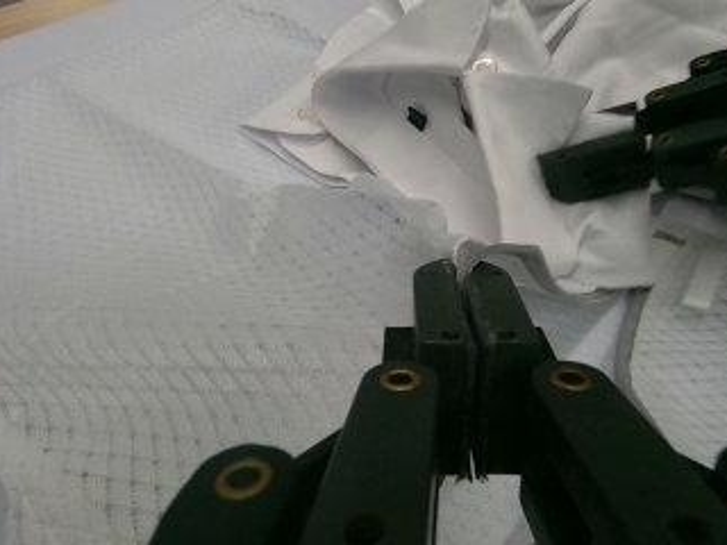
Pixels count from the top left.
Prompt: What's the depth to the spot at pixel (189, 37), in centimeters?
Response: 32 centimeters

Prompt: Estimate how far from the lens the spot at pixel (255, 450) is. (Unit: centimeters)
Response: 6 centimeters

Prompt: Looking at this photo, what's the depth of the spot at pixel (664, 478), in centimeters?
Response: 5 centimeters

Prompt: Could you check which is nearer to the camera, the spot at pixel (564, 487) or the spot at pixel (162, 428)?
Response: the spot at pixel (564, 487)

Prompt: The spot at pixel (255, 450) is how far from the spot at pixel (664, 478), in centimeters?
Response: 5 centimeters

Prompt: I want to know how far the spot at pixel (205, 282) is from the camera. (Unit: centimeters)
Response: 21 centimeters

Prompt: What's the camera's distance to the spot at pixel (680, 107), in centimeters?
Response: 17 centimeters

